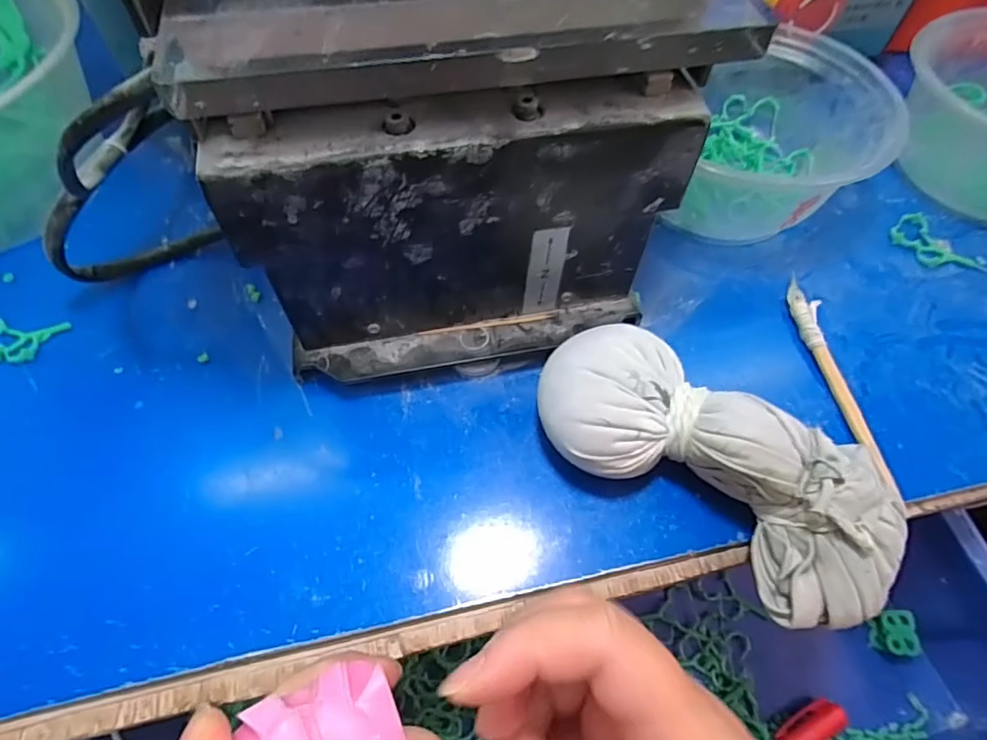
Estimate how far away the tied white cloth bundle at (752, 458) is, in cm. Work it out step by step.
Endpoints: (554, 349), (885, 605)
Real size: about 15.8 cm
Apparent size = sqrt((885 - 554)^2 + (605 - 349)^2) = 418 px
Focal length: about 550 px
Distance = focal length * real size / apparent size = 550 * 15.8 / 418 = 20.8 cm
